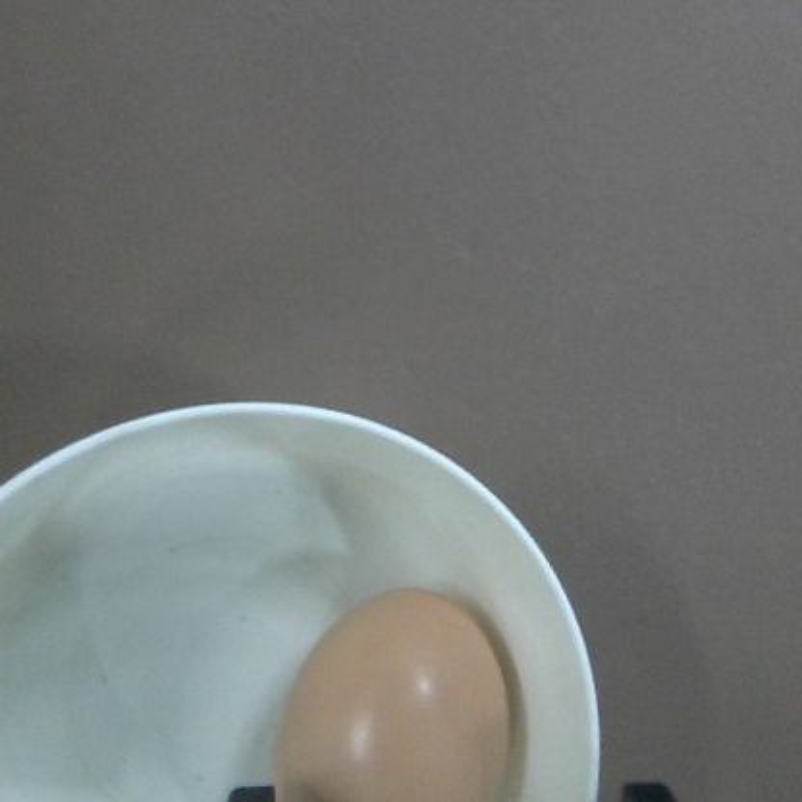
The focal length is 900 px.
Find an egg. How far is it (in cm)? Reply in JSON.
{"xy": [396, 714], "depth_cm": 16.0}
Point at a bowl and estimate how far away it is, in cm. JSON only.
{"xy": [101, 639], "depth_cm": 17.5}
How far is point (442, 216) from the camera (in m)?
0.198
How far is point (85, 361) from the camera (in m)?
0.178
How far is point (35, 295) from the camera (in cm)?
17.6
